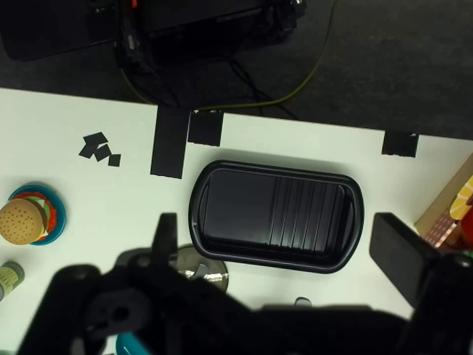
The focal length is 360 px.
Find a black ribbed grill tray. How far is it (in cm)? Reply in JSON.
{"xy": [275, 211], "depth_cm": 55.6}
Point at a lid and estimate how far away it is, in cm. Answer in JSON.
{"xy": [201, 268], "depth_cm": 58.1}
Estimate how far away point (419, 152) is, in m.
0.535
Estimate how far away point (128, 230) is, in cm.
58.2
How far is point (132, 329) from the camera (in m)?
0.118
